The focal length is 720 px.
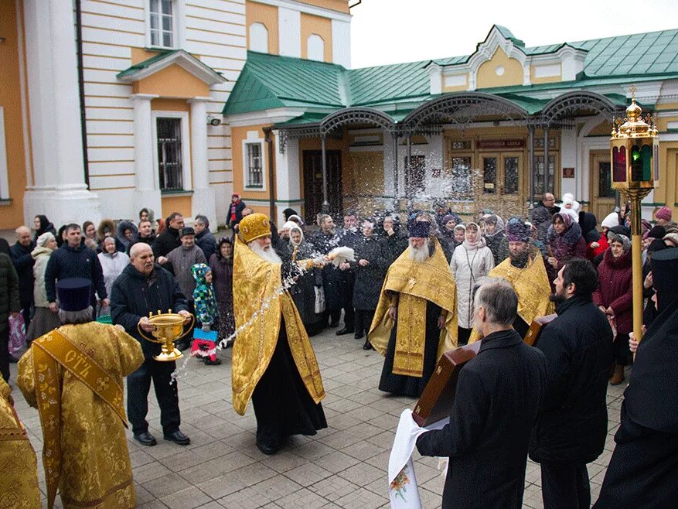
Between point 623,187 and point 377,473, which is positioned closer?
point 623,187

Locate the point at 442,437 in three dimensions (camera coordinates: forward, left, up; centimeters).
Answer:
(333, -48, -84)

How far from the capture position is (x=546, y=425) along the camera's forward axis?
4131 millimetres

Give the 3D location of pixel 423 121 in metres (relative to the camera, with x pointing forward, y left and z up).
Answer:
(17.94, -2.09, 3.29)

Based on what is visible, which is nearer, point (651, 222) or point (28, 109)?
point (651, 222)

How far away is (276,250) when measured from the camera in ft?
30.4

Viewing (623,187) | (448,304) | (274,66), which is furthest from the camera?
(274,66)

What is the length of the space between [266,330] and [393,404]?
1.88 m

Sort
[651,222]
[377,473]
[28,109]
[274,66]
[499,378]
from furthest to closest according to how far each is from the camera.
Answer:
[274,66] → [28,109] → [651,222] → [377,473] → [499,378]

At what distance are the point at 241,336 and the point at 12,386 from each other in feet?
12.1

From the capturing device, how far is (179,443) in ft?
20.3

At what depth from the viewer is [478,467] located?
331 cm

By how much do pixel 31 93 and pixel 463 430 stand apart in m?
16.0

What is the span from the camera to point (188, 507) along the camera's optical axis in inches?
199

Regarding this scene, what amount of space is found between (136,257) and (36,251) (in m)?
3.55

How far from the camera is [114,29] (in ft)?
59.8

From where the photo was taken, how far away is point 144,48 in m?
18.9

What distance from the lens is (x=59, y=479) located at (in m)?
4.71

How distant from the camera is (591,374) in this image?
160 inches

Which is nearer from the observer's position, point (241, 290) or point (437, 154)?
point (241, 290)

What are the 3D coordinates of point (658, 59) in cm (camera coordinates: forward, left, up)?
(1605, -714, 437)

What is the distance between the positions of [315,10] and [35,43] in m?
10.3

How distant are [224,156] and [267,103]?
2.33 meters
